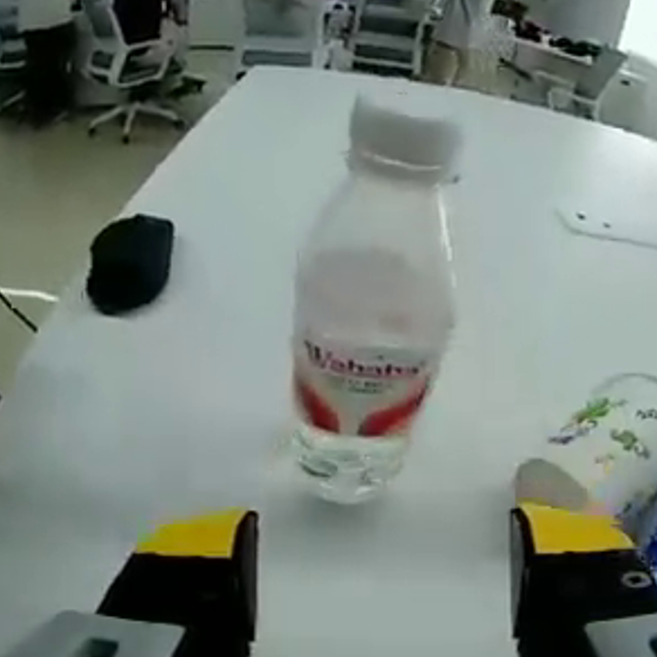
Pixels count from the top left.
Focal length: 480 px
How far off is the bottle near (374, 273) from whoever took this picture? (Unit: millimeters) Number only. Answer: 132
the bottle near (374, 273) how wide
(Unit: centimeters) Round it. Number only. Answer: 5
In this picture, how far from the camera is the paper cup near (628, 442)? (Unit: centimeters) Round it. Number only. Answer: 19
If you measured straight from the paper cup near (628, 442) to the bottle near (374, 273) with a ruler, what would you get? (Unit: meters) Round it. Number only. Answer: 0.15
